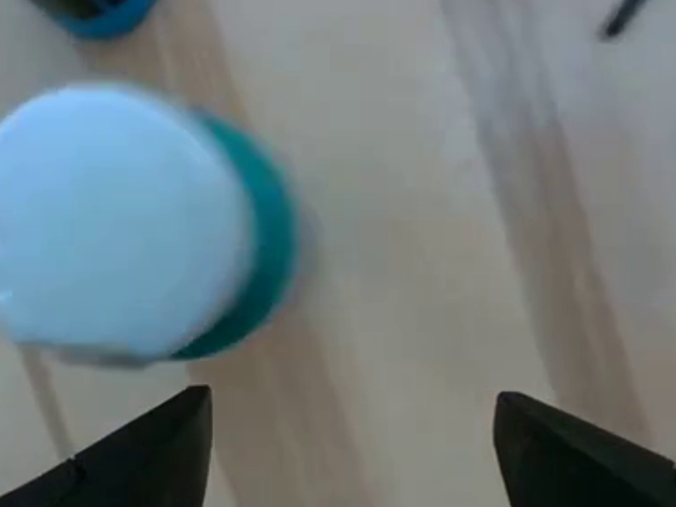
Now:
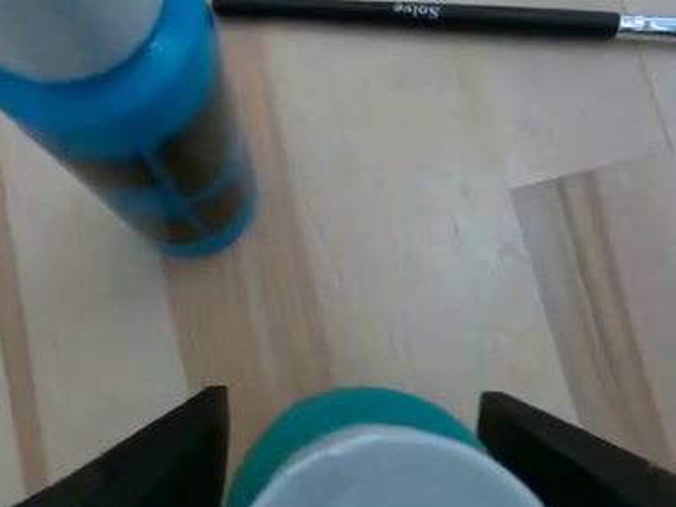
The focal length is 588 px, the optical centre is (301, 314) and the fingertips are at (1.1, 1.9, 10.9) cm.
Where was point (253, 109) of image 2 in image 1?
out of view
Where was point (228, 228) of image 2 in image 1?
out of view
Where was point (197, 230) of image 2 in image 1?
[96, 1]
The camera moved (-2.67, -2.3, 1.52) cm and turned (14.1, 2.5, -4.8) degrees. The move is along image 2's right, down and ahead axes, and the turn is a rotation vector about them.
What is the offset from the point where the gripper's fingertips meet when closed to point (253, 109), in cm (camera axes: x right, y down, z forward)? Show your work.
Same point in image 1: out of view, so can't triangulate
Depth by eye ≈ 15.3 cm
Right of the camera = (x - centre x) · depth / focal length = (253 - 301) · 15.3 / 588 = -1.2 cm
Down from the camera = (y - centre y) · depth / focal length = (109 - 314) · 15.3 / 588 = -5.3 cm
From the fingertips = (right, down, depth) - fingertips = (-1.2, -5.3, 15.3) - (1.1, 1.9, 10.9) = (-2.3, -7.2, 4.4) cm
Between the fingers? no
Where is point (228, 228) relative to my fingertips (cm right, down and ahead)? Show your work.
Same point in image 1: out of view, so can't triangulate
Depth by eye ≈ 13.4 cm
Right of the camera = (x - centre x) · depth / focal length = (228 - 301) · 13.4 / 588 = -1.7 cm
Down from the camera = (y - centre y) · depth / focal length = (228 - 314) · 13.4 / 588 = -2.0 cm
From the fingertips = (right, down, depth) - fingertips = (-1.7, -2.0, 13.4) - (1.1, 1.9, 10.9) = (-2.8, -3.9, 2.5) cm
Between the fingers? no
